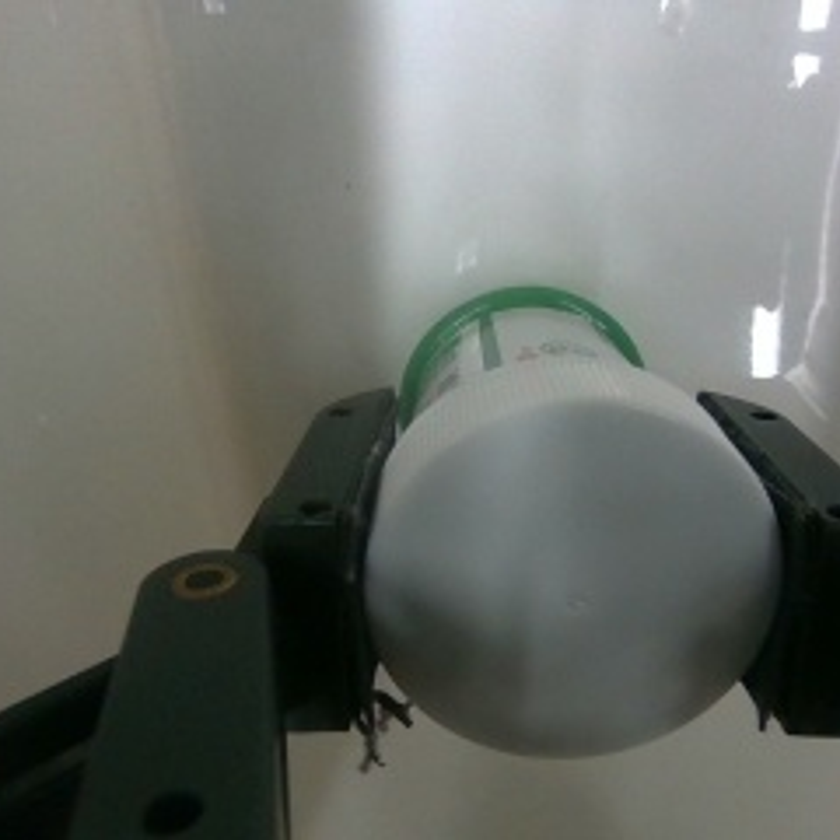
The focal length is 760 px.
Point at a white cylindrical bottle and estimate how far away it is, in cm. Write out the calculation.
Pixel: (572, 586)
Opposite edges: (390, 671), (698, 407)
Size in pixels = √((698 - 390)² + (671 - 407)²) = 406 px
Physical size ≈ 4.1 cm
Distance from the camera = focal length · physical size / size in pixels = 760 · 4.1 / 406 = 7.7 cm
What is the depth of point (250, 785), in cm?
4.9
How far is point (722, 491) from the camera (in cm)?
7.3
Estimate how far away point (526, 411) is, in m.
0.071
